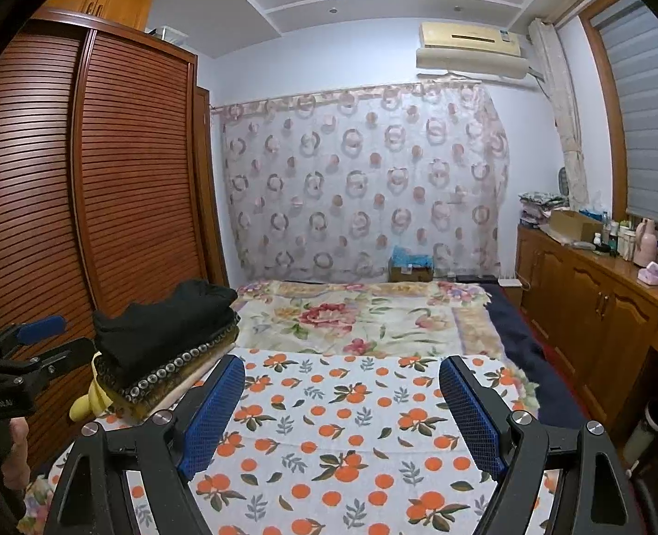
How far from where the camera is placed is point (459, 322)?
1039 millimetres

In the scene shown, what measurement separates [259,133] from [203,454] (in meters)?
2.322

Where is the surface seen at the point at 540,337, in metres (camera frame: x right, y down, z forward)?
(1.389, 0.442, 1.459)

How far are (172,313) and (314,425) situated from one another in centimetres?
31.1

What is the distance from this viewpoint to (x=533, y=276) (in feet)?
5.283

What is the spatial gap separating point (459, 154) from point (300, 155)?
3.812 feet

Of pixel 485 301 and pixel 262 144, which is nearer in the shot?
pixel 485 301

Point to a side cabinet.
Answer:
(589, 310)

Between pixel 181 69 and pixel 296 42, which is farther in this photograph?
pixel 296 42

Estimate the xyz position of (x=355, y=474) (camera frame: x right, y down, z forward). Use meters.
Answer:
(0.027, 0.235, 0.264)

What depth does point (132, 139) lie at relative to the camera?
85.0cm

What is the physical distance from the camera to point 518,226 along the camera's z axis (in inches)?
71.24

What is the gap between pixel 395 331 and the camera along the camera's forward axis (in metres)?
1.056

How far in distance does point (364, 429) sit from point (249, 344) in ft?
2.595

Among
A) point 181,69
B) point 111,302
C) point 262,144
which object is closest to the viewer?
point 111,302

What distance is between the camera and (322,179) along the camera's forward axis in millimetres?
2055

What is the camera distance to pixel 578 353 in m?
0.992

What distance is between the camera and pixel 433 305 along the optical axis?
3.954 feet
